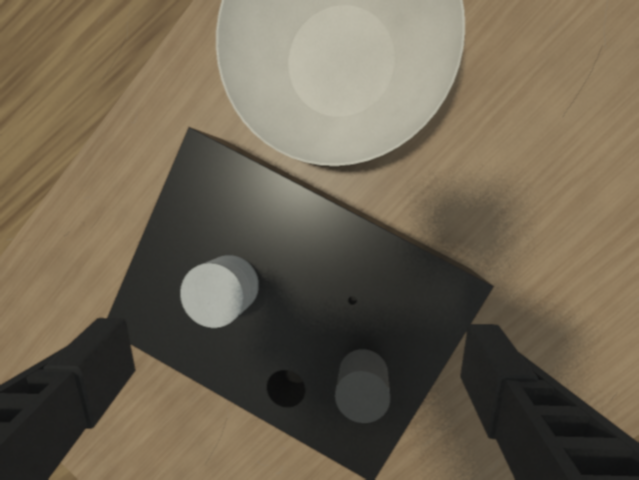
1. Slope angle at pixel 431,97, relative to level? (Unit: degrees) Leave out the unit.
55
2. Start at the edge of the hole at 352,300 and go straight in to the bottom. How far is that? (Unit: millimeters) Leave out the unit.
8
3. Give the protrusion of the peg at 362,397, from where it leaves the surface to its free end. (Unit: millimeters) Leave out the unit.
26
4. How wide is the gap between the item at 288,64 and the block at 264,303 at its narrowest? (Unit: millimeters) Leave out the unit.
10
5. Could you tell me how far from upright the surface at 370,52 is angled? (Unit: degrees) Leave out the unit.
90
